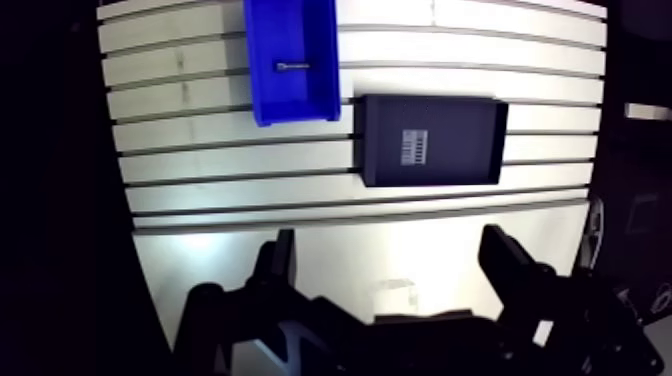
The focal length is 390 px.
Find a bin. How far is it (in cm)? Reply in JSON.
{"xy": [294, 104], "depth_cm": 49.6}
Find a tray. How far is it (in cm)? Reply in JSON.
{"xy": [466, 140], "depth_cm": 53.2}
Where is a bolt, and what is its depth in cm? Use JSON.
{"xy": [293, 66], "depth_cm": 47.5}
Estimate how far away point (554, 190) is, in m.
0.584
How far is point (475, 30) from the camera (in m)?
0.481
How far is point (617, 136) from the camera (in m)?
1.551
